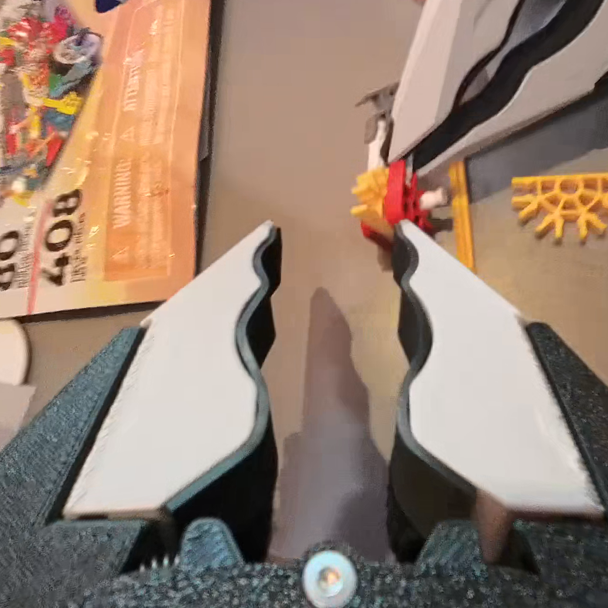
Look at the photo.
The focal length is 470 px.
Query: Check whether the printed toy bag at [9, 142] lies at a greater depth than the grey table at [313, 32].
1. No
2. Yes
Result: 2.
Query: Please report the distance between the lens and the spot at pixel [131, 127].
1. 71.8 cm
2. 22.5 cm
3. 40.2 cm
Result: 2.
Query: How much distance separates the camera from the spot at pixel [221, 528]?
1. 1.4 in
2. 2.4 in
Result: 2.
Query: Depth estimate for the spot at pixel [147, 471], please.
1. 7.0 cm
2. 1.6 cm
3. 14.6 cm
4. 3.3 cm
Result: 1.
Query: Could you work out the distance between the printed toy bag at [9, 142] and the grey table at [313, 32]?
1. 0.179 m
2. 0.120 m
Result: 1.
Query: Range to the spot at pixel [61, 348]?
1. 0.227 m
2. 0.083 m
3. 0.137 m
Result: 1.
